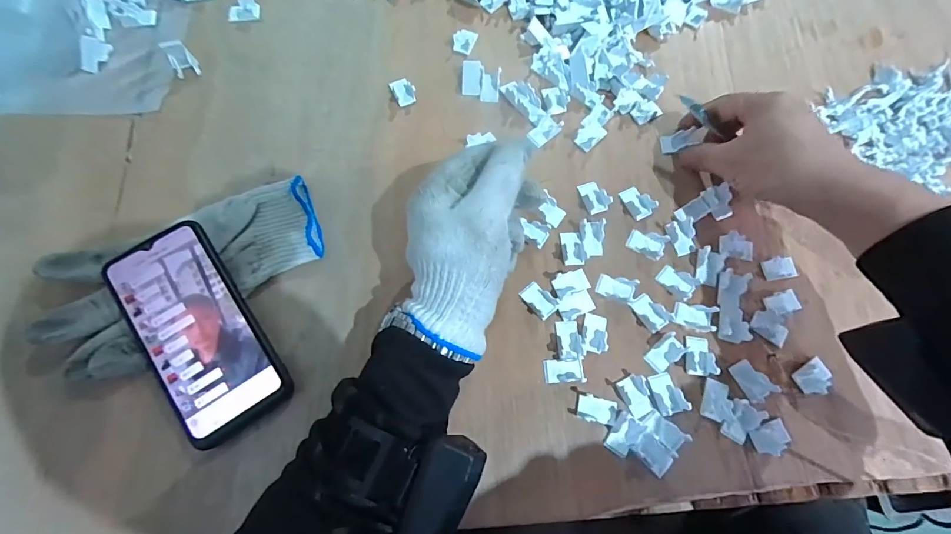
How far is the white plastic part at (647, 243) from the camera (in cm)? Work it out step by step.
Edges: (627, 239), (664, 253)
True size ≈ 3.4 cm
Apparent size = √((664 - 627)² + (253 - 239)²) = 40 px
Focal length ≈ 400 px
Distance from the camera = focal length · true size / apparent size = 400 · 3.4 / 40 = 34.0 cm
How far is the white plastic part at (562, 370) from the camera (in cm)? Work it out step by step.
Edges: (544, 371), (583, 370)
True size ≈ 3.1 cm
Apparent size = √((583 - 544)² + (371 - 370)²) = 39 px
Distance from the camera = focal length · true size / apparent size = 400 · 3.1 / 39 = 31.8 cm
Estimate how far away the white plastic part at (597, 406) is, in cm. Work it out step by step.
Edges: (575, 402), (617, 415)
True size ≈ 3.4 cm
Apparent size = √((617 - 575)² + (415 - 402)²) = 44 px
Distance from the camera = focal length · true size / apparent size = 400 · 3.4 / 44 = 30.9 cm
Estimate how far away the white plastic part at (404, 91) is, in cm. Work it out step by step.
Edges: (398, 79), (409, 105)
True size ≈ 2.7 cm
Apparent size = √((409 - 398)² + (105 - 79)²) = 28 px
Distance from the camera = focal length · true size / apparent size = 400 · 2.7 / 28 = 38.6 cm
